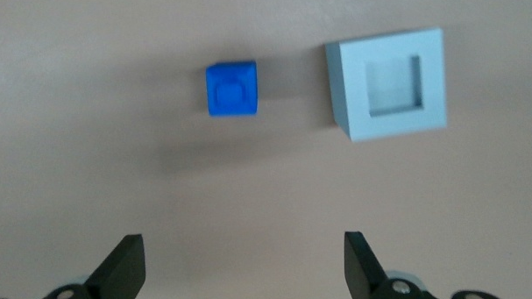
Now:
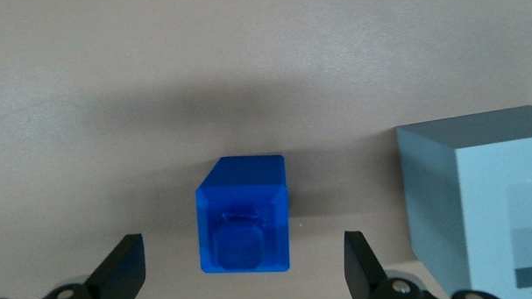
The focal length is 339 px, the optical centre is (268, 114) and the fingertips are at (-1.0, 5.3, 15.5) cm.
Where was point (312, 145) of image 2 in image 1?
[273, 55]
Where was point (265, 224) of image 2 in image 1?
[243, 84]
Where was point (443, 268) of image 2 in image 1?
[342, 117]
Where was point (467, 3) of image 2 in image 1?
out of view
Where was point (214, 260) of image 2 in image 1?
[216, 106]
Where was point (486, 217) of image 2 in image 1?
[355, 80]
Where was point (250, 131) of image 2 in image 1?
[234, 46]
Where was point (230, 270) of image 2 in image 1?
[226, 108]
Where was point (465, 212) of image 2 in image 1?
[344, 78]
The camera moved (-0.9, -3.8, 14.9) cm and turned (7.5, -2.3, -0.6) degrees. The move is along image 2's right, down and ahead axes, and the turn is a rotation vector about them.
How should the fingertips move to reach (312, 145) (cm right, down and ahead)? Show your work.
Match in image 1: (273, 55)
Lens distortion: small
With the camera's turn undone = (273, 55) rotated by (-7.5, 2.3, 0.6) degrees = (287, 100)
Shift in y = 100 − 145 = -45 px
Pixels from centre = 100 − 114 = -14 px
Depth = (focal length × move down − pixels from centre × move ahead) ÷ shift = (339 × (-3.8) − (-14) × 14.9) ÷ (-45) = (-1288.2 − (-208.6)) ÷ (-45) = -1079.6 ÷ (-45) = 24.0 cm
Right of the camera = (x − centre x) × depth ÷ focal length = (312 − 268) × 24.0 ÷ 339 = 3.1 cm
Down from the camera = (y − centre y) × depth ÷ focal length = (145 − 114) × 24.0 ÷ 339 = 2.2 cm
Offset = (right, down, depth) − fingertips = (3.1, 2.2, 24.0) − (-1.0, 5.3, 15.5) = (4.1, -3.1, 8.5) cm
Would the fingertips close on that exact spot? no
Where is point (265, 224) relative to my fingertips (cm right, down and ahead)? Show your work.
Match in image 1: (243, 84)
Lens distortion: small
With the camera's turn undone = (243, 84) rotated by (-7.5, 2.3, 0.6) degrees = (257, 128)
Shift in y = 128 − 224 = -96 px
Pixels from centre = 128 − 114 = 14 px
Depth = (focal length × move down − pixels from centre × move ahead) ÷ shift = (339 × (-3.8) − 14 × 14.9) ÷ (-96) = (-1288.2 − 208.6) ÷ (-96) = -1496.8 ÷ (-96) = 15.6 cm
Right of the camera = (x − centre x) × depth ÷ focal length = (265 − 268) × 15.6 ÷ 339 = -0.1 cm
Down from the camera = (y − centre y) × depth ÷ focal length = (224 − 114) × 15.6 ÷ 339 = 5.1 cm
Offset = (right, down, depth) − fingertips = (-0.1, 5.1, 15.6) − (-1.0, 5.3, 15.5) = (0.9, -0.2, 0.1) cm
Would the fingertips close on that exact spot? yes
